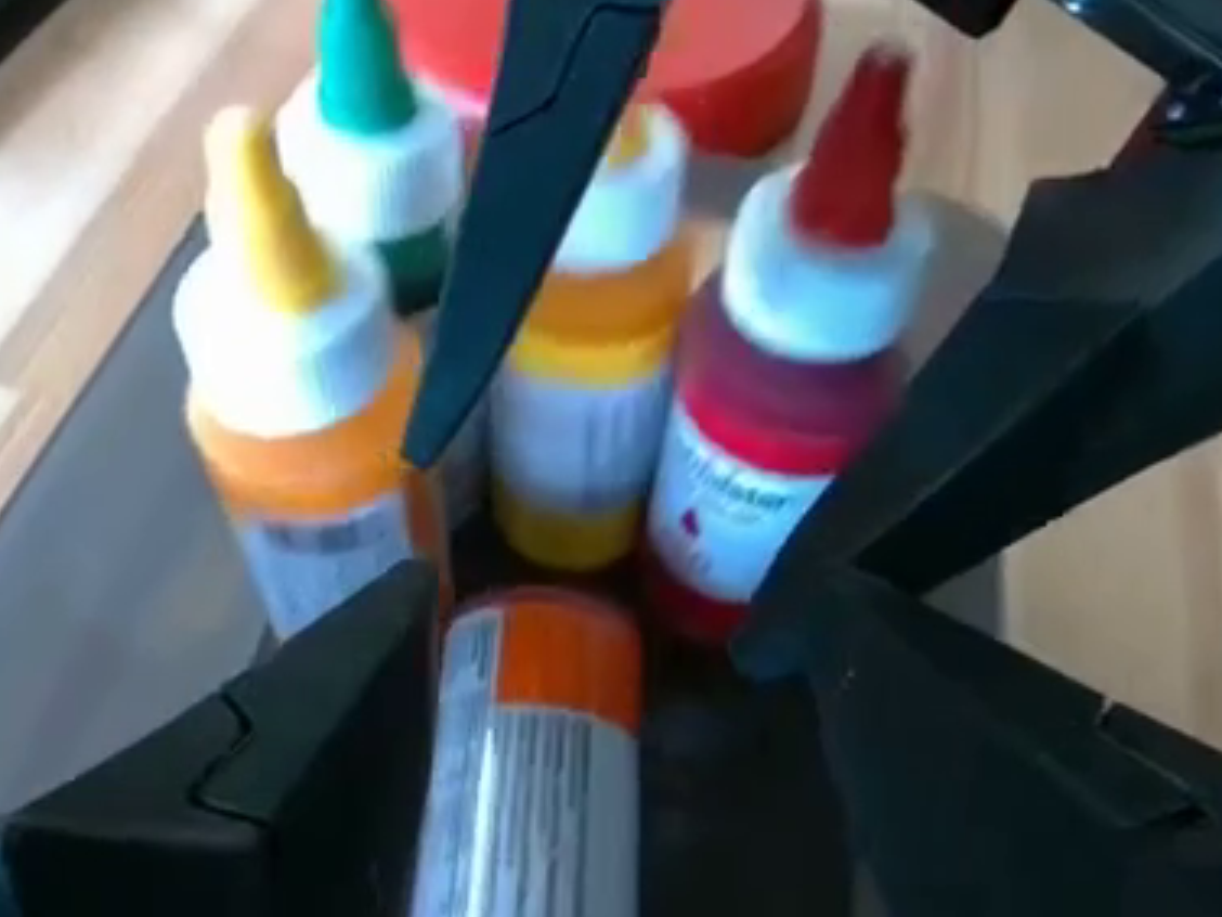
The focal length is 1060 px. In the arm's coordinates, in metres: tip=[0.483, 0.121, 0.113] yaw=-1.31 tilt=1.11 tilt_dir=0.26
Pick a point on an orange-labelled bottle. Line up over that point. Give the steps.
Orange-labelled bottle: pixel (528, 791)
Going straight down, the gripper lands at: (621, 857)
Offset right in the picture ≈ -0.014 m
Offset up in the picture ≈ 0.009 m
Picture right, in the arm's axes = (cos(yaw), sin(yaw)) = (cos(-1.31), sin(-1.31)) = (0.258, -0.966)
Picture up, in the arm's axes = (-sin(yaw), cos(yaw)) = (0.966, 0.258)
Move = offset right * picture right + offset up * picture up = -0.014 * (0.258, -0.966) + 0.009 * (0.966, 0.258) = (0.005, 0.016) m
Goal = tip + move = (0.483, 0.121) + (0.005, 0.016) = (0.488, 0.137) m
Distance to move = sqrt(0.005^2 + 0.016^2) = 0.017 m
Lined up to begin with (within 0.02 m)? 0.017 < 0.02, so yes
